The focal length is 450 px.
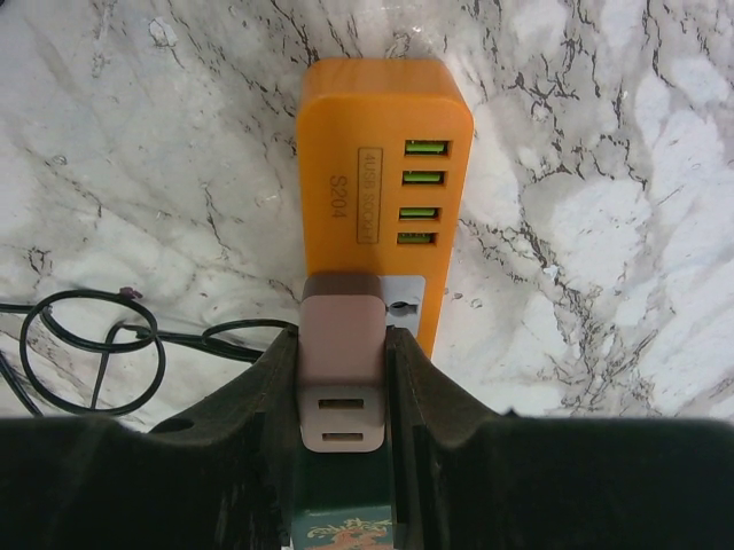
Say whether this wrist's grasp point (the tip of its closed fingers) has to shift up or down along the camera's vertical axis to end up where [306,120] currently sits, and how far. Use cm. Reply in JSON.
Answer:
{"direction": "up", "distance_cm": 6.1}

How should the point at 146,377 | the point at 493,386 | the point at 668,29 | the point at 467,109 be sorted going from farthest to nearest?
the point at 493,386 → the point at 146,377 → the point at 668,29 → the point at 467,109

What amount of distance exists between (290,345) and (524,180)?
11.3 centimetres

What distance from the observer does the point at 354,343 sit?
0.130 meters

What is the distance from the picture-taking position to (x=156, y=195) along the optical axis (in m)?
0.160

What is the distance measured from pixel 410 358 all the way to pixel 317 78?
8.0 centimetres

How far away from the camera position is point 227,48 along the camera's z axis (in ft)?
0.435

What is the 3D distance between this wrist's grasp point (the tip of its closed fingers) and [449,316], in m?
0.085

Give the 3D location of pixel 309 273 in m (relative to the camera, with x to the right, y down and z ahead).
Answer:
(-0.021, -0.002, 0.154)

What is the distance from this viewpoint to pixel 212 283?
19.0 centimetres

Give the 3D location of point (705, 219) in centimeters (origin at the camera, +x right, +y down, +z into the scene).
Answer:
(15.3, -2.7, 20.2)

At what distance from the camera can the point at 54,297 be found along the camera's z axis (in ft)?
0.572

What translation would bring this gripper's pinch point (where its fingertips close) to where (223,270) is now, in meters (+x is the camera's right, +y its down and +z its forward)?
(-0.055, -0.022, 0.037)

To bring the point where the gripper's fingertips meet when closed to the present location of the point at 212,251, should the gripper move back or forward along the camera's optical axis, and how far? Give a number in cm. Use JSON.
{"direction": "forward", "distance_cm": 3.0}

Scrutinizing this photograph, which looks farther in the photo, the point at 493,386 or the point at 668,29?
the point at 493,386

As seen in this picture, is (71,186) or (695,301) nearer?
(71,186)

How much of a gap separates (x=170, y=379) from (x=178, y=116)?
13.8 centimetres

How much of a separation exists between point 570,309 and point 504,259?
0.057 meters

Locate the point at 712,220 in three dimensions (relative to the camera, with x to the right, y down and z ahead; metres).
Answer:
(0.156, -0.026, 0.203)

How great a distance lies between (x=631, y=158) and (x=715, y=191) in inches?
1.97

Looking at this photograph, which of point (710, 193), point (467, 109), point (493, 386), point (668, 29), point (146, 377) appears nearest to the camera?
point (467, 109)

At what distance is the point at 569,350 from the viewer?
254 mm

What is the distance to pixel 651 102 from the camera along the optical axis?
0.161 metres

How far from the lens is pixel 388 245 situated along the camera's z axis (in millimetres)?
147

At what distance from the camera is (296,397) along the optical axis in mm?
99

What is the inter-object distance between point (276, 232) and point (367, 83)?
0.074m

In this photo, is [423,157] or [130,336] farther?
[130,336]
